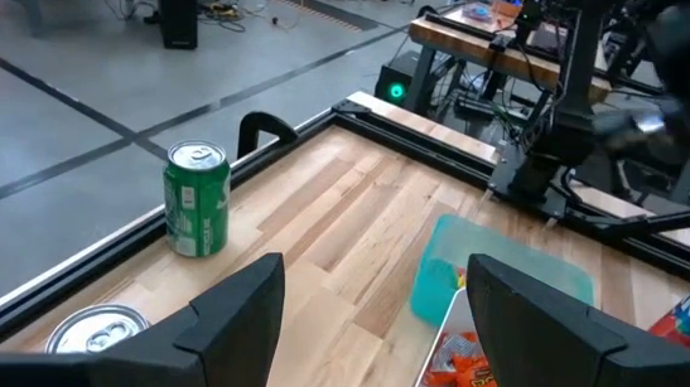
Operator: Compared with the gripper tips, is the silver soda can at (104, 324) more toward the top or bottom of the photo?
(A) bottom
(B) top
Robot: A
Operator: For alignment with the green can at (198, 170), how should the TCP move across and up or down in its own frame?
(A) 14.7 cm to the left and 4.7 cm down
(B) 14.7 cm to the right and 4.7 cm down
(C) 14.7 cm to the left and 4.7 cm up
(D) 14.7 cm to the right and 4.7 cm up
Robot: A
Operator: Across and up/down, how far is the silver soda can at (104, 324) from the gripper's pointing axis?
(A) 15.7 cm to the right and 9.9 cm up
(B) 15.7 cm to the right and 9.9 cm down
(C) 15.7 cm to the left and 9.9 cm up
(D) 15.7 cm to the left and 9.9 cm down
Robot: D
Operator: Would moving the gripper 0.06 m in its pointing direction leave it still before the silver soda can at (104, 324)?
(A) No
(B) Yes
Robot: B
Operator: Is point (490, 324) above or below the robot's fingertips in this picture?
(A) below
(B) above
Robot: A
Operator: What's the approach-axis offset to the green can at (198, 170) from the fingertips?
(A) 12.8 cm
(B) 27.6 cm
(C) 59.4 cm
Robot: B
